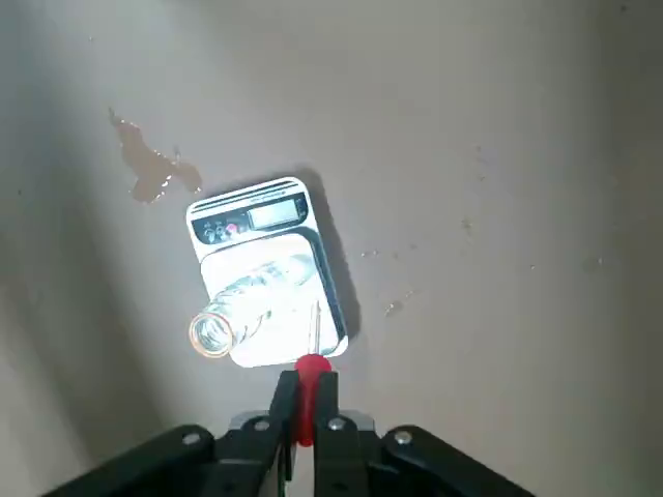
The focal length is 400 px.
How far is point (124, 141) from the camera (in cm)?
46.9
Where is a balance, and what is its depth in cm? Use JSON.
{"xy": [256, 240], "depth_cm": 43.3}
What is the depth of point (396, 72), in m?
0.386
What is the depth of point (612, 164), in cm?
36.6
